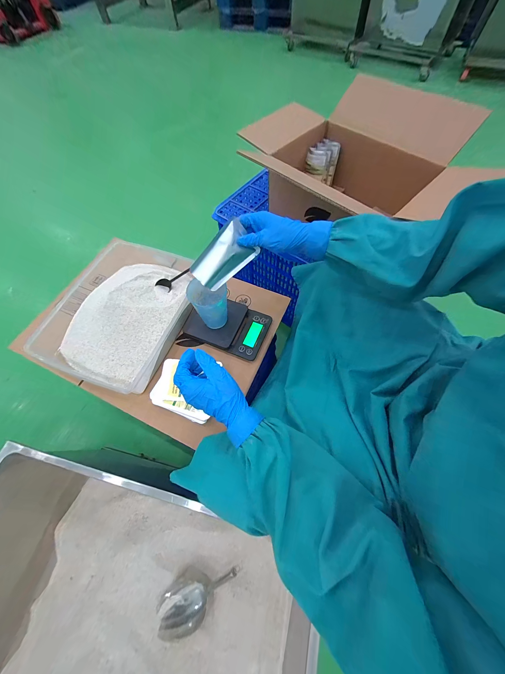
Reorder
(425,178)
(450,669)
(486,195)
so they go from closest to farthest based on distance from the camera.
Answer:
(450,669) < (486,195) < (425,178)

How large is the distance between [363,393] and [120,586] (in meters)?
0.780

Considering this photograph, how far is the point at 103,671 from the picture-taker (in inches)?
20.61

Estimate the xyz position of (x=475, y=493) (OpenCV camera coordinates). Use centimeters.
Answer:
(19.0, 13.4, 19.5)

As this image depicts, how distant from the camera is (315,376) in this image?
49.7 centimetres

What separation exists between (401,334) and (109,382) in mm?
627

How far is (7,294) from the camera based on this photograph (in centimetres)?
104.6

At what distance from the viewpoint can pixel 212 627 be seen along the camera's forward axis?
0.522 meters

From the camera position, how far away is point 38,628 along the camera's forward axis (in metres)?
0.585

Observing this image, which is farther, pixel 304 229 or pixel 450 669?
pixel 304 229

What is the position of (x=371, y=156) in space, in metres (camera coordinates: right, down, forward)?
(0.346, -0.521, 0.663)

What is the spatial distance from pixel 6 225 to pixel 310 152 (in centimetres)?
122.0

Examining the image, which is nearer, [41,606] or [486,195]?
[486,195]

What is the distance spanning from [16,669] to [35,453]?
1.951ft

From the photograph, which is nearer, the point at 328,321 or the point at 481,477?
the point at 481,477

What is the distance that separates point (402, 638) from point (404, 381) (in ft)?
1.079

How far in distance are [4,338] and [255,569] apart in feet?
4.542

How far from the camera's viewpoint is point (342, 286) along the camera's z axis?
20.08 inches

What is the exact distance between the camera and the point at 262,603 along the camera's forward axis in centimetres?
51.4

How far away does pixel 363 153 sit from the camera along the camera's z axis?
0.671 metres

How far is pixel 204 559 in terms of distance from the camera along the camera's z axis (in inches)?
23.22

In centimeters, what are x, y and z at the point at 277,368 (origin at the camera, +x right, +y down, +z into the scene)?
(6.6, 8.3, 60.7)

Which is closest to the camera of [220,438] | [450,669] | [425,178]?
[450,669]
